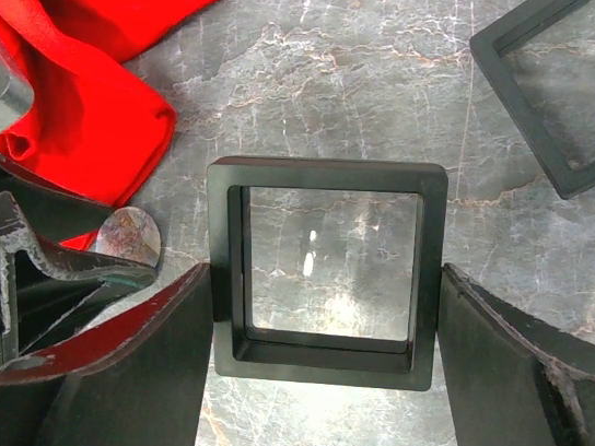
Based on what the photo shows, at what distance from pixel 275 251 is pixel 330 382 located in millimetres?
95

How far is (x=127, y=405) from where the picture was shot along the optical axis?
0.264 feet

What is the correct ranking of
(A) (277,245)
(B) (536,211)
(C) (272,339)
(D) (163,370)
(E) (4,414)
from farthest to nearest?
(A) (277,245)
(B) (536,211)
(C) (272,339)
(D) (163,370)
(E) (4,414)

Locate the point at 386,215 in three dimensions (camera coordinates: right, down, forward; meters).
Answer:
(0.040, -0.003, 0.206)

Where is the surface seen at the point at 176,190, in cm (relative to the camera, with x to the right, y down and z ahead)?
(-6.5, -1.8, 26.2)

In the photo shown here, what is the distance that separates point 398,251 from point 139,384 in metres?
0.140

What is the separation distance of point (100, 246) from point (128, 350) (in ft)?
0.726

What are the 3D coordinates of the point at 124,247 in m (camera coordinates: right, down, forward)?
(-0.098, 0.014, 0.278)

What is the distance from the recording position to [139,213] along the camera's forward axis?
0.895 feet

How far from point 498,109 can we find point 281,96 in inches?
4.00

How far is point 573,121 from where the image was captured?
0.172 m

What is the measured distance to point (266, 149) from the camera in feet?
0.773

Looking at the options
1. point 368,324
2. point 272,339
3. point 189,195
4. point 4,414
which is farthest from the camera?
point 189,195

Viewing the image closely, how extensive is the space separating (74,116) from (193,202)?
0.330ft

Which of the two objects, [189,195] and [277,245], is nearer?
[277,245]

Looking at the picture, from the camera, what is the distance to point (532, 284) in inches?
7.02

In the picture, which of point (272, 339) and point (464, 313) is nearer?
point (464, 313)

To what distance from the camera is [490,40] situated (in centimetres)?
16.9

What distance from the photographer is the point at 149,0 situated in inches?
10.26

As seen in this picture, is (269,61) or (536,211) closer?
(536,211)

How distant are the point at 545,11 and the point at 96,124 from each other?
0.241 m

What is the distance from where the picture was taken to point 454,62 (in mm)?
194

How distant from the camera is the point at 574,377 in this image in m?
0.060
